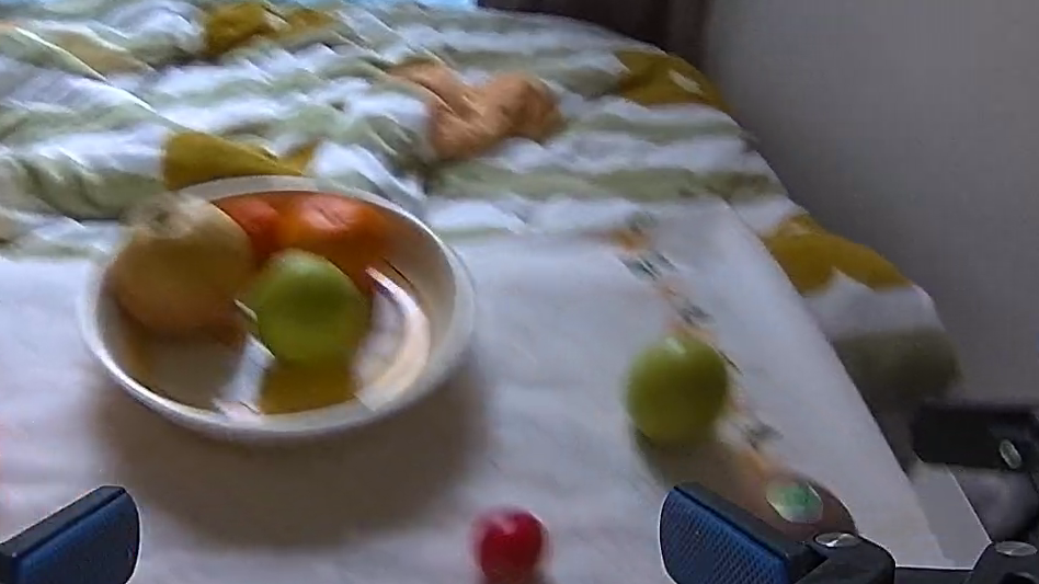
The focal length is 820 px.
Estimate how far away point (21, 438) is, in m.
0.356
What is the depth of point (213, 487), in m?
0.349
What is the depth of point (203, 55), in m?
1.162
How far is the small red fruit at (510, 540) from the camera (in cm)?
33.7
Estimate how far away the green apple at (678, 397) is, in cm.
39.9
